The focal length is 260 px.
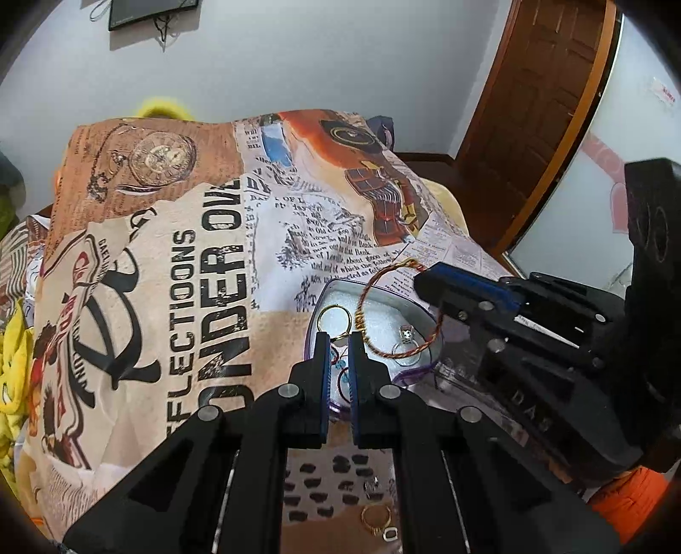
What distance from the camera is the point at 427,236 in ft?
1.041

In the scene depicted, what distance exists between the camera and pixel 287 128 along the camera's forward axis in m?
0.542

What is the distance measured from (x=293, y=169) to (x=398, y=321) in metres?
0.350

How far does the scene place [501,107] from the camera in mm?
1332

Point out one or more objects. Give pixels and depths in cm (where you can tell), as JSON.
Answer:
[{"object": "bracelet", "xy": [375, 310]}, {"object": "gold ring", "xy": [336, 320]}, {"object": "tin", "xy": [323, 298], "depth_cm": 19.6}]

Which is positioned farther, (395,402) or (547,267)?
(547,267)

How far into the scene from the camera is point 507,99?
4.109ft

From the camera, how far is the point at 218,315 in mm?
188

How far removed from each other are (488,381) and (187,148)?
513 millimetres

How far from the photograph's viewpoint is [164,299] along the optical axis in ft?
0.600

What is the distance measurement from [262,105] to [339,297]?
4.141 feet

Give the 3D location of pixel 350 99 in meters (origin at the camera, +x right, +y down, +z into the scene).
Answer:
(0.050, -0.983, 1.236)

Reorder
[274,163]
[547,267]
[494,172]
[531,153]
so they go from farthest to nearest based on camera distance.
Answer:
[494,172]
[531,153]
[547,267]
[274,163]

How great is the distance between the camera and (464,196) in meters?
1.691

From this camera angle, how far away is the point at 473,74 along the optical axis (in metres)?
1.333

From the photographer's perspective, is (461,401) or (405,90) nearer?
(461,401)

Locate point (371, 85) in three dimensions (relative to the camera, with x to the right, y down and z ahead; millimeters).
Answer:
(170, -1077, 1208)

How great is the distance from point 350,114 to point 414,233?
0.490 metres
